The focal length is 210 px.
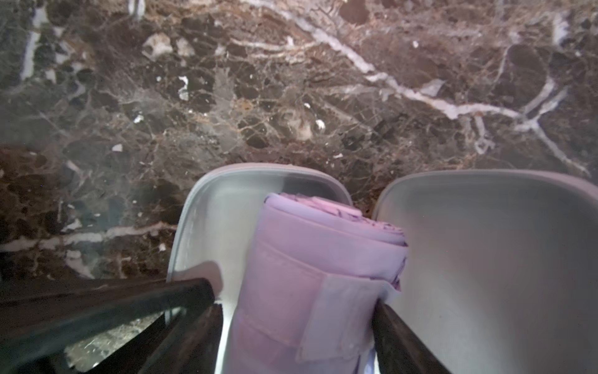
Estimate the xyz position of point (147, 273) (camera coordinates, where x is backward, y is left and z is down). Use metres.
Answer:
(-0.128, 0.091, 0.046)

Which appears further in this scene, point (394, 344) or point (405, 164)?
point (405, 164)

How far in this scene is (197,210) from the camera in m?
0.118

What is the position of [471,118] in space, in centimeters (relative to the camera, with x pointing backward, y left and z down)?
(-12.1, -10.2, -4.0)

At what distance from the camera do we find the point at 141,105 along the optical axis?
121 mm

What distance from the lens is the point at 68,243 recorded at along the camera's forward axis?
127mm

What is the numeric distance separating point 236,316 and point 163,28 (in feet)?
0.480

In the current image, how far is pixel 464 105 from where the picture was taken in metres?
0.121

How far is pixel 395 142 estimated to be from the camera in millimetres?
122

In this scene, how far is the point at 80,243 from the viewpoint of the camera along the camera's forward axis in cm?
12.7

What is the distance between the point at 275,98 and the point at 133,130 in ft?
0.278

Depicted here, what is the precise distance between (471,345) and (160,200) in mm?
203

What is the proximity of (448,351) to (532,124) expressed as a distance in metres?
0.134

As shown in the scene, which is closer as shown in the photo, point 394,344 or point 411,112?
point 394,344

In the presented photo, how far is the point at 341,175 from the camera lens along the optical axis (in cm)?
12.4

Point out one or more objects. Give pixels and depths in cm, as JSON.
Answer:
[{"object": "desk", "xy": [291, 97], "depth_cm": 12.1}]

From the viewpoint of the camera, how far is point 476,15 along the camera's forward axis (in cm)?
11.7
